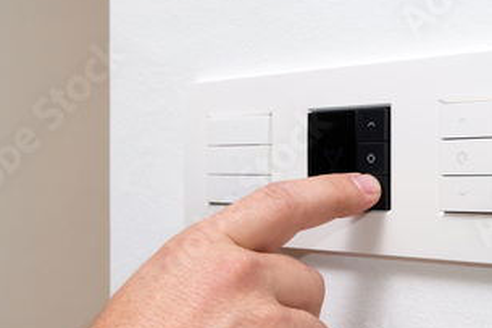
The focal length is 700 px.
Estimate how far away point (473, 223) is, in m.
0.289
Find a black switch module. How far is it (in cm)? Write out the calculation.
Location: (352, 144)
Opposite edges: (308, 115), (389, 170)
Size in pixels = √((389 − 308)² + (170 − 115)²) = 98 px
Actual size ≈ 4.4 cm
Distance = focal length × actual size ÷ size in pixels = 700 × 4.4 ÷ 98 = 31.4 cm
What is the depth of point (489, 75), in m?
0.284
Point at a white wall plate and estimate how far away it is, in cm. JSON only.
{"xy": [425, 154], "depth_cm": 29.7}
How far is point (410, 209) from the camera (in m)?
0.302
